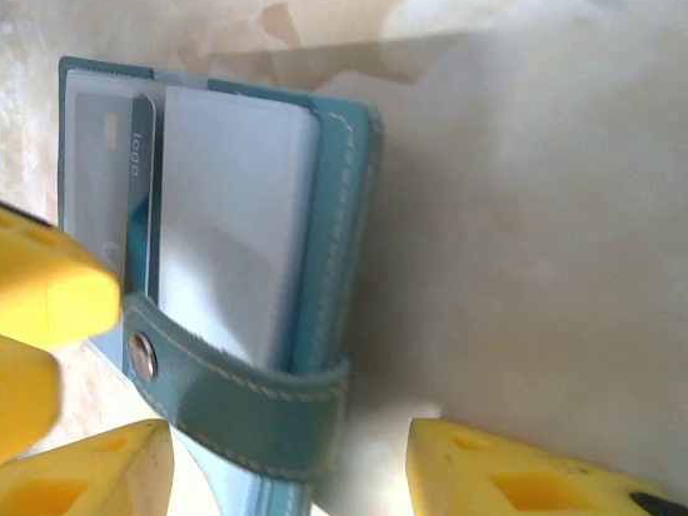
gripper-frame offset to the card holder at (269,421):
4 mm to the left, then 11 mm up, then 6 mm back
